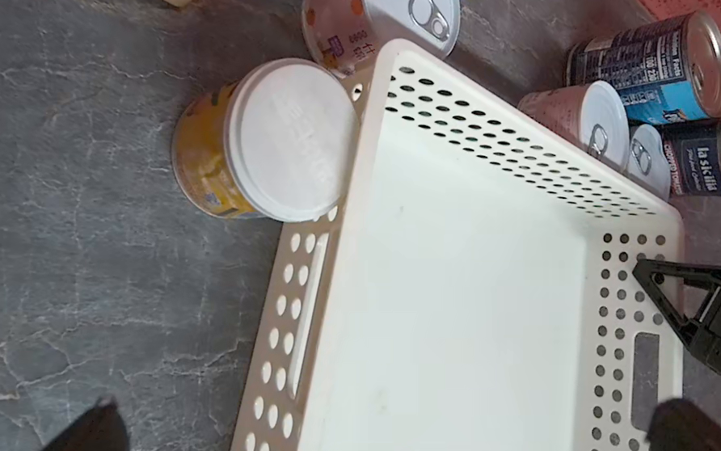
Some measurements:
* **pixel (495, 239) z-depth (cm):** 42.3
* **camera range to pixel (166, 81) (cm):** 27.2
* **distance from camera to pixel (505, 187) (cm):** 42.1
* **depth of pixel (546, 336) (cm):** 46.1
